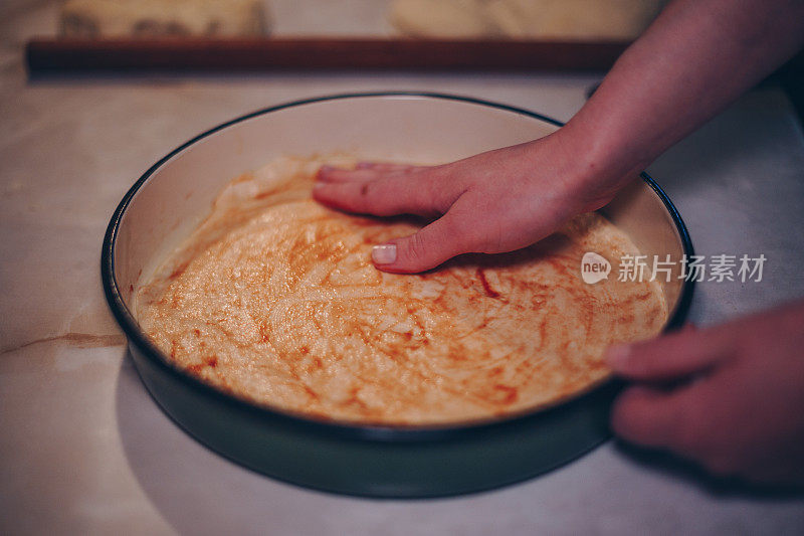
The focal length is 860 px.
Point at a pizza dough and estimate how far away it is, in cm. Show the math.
Pixel: (385, 327)
Edge pixels: (140, 291), (658, 331)
Apparent size = √((658 - 140)² + (331 - 291)²) = 520 px
Real size ≈ 35.2 cm
Depth = focal length × real size / apparent size = 860 × 35.2 / 520 = 58.2 cm
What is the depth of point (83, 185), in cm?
70.8
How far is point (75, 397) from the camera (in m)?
0.548
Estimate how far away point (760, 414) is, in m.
0.428
